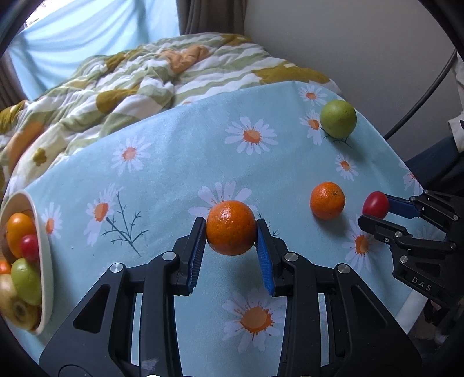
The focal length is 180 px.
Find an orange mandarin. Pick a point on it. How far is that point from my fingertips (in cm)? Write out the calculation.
Where the fingertips would meet: at (230, 224), depth ≈ 13.1 cm
Orange mandarin: at (231, 228), depth ≈ 10.2 cm
Forward = object depth - fingertip depth = 10.2 - 13.1 = -2.9 cm
Right of the fingertips ≈ 0.1 cm
Down from the fingertips ≈ -0.5 cm
Straight-line distance = √(forward² + right² + down²) = √((-2.9)² + 0.1² + (-0.5)²) = 2.9 cm
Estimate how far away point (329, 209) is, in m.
0.142
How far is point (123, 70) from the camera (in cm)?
62.2
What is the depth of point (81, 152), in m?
0.186
